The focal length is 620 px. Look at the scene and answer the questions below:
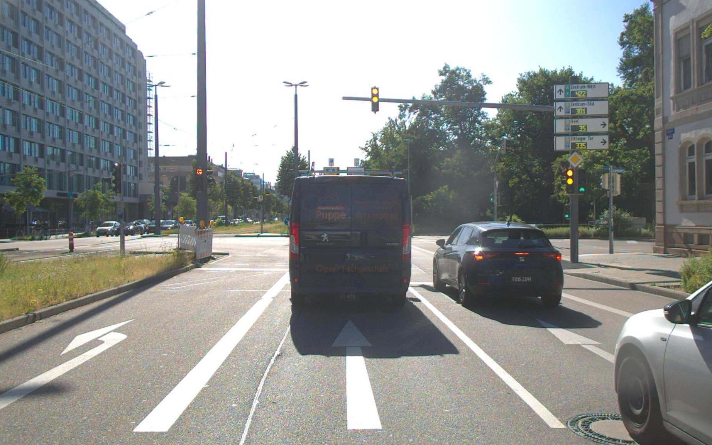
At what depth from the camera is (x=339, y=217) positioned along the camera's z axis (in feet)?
33.6

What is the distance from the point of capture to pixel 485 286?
10.4 metres

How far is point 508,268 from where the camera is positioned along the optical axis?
34.0 feet

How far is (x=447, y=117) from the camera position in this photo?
73.7m

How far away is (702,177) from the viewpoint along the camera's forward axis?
21.1 metres

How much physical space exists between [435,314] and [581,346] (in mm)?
2866

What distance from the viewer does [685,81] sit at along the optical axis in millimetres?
22241

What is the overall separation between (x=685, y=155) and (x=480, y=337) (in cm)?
1770

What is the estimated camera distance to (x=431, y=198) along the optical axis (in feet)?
192

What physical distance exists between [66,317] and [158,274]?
5864 mm

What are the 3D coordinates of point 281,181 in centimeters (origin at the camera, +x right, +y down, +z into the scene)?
(-702, -373, 5913)

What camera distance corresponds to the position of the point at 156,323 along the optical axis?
9.05m

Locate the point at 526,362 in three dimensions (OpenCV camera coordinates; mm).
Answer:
(1835, 1436, 6700)

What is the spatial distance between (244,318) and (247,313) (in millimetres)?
452

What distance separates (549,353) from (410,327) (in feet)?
7.19

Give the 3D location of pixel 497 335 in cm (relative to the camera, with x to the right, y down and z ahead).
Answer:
(187, 141, 819)

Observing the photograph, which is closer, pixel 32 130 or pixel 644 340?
pixel 644 340

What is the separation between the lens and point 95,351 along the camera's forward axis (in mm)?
7050

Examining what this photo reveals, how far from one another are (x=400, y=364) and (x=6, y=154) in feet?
238

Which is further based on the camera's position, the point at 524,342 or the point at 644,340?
the point at 524,342

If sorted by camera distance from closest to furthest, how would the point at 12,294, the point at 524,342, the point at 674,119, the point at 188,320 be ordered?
the point at 524,342, the point at 188,320, the point at 12,294, the point at 674,119

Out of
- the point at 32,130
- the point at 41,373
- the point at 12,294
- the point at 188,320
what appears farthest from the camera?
the point at 32,130

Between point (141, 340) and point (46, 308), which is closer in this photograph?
point (141, 340)
